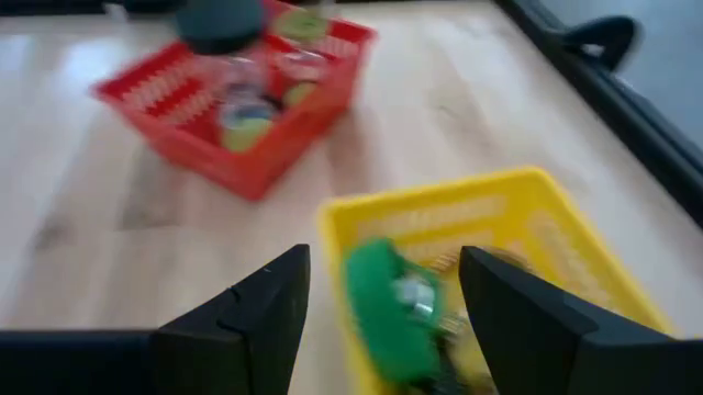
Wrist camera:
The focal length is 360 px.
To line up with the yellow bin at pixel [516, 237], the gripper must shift right.
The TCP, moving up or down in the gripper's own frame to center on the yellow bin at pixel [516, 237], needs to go 3cm down.
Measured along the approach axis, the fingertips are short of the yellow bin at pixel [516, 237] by 8cm.
